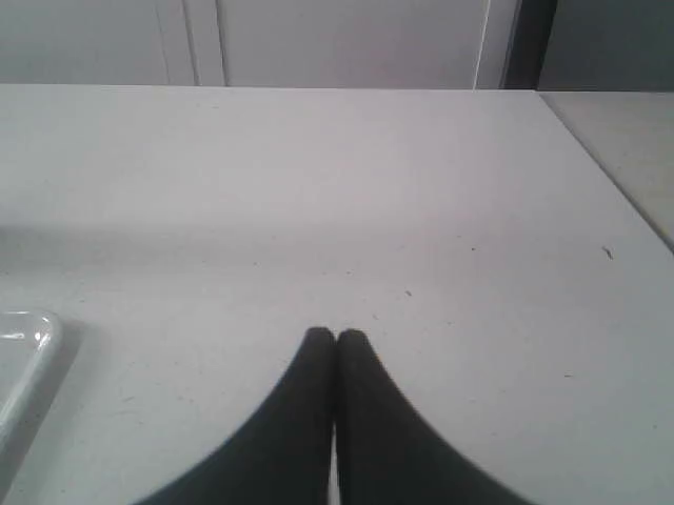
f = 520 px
<question>Next: the tray @ (31, 337) or the surface at (82, 241), which is closer to the camera?</question>
<answer>The tray @ (31, 337).</answer>
<question>How far is the surface at (231, 364) from where the picture was taken? A rough figure will do.</question>
<answer>Around 12 in.</answer>
<question>Checking: how far is the surface at (93, 276) from my camera right now? A rough figure will do.</question>
<answer>Around 15 in.</answer>
